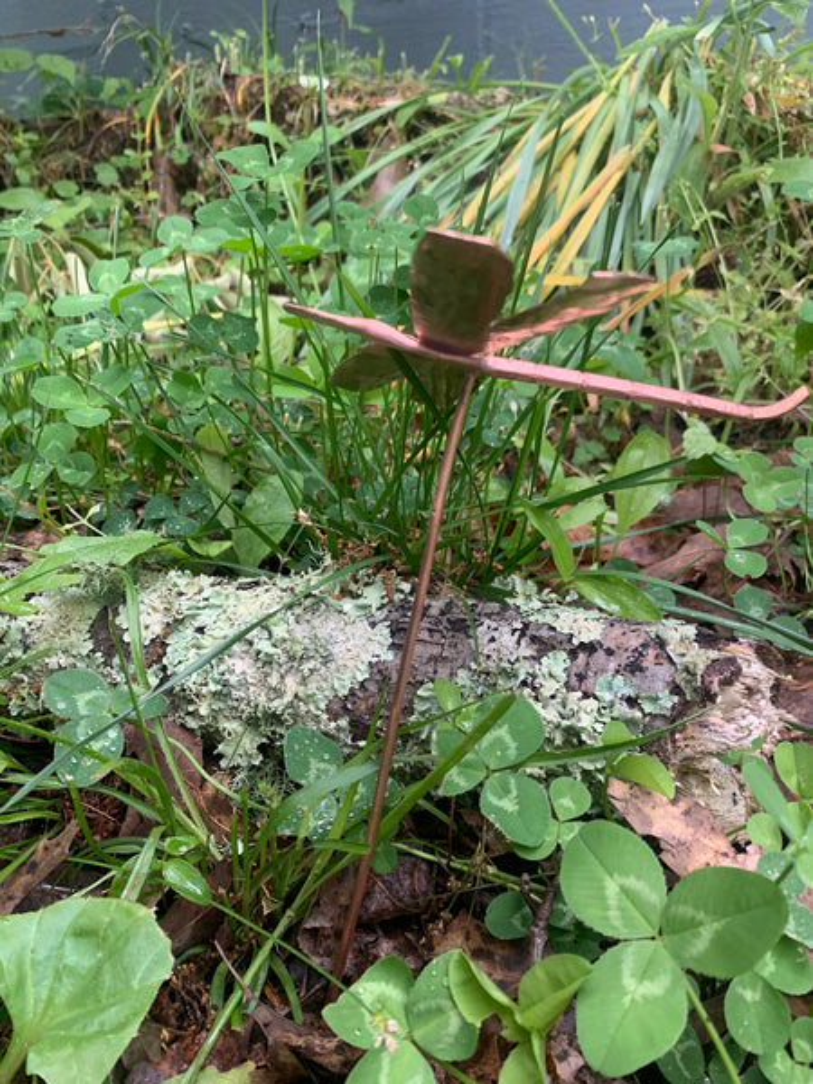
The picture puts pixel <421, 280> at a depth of 20.7 cm.
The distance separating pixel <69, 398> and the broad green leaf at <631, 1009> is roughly 24.2 cm.
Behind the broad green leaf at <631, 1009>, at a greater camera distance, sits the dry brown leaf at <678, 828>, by 6.2 cm.
